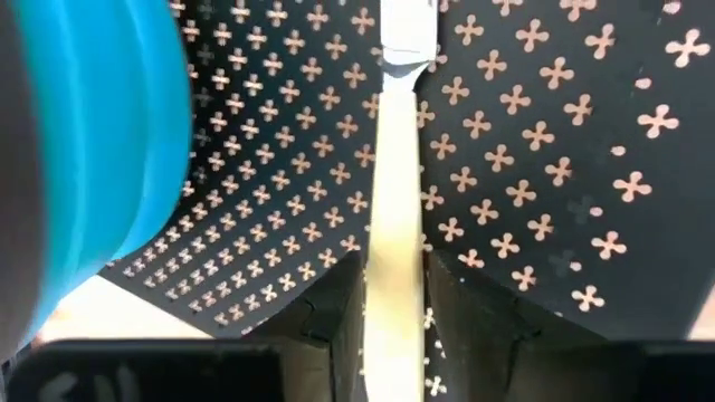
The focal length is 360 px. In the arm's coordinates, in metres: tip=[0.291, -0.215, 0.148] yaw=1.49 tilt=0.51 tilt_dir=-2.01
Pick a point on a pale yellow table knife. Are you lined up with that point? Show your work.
Pale yellow table knife: at (393, 355)
Going straight down, the gripper lands at: (393, 263)
Error right in the picture ≈ 0.002 m
Error up in the picture ≈ -0.028 m
Picture right, in the arm's axes = (cos(yaw), sin(yaw)) = (cos(1.49), sin(1.49)) = (0.081, 0.997)
Picture up, in the arm's axes = (-sin(yaw), cos(yaw)) = (-0.997, 0.081)
Move = error right * picture right + error up * picture up = 0.002 * (0.081, 0.997) + (-0.028) * (-0.997, 0.081) = (0.028, 0.000) m
New position = tip + move = (0.291, -0.215) + (0.028, 0.000) = (0.319, -0.215) m
Distance to move = sqrt(0.028^2 + 0.000^2) = 0.028 m
Lined up (within 0.02 m)? 0.028 >= 0.02, so no
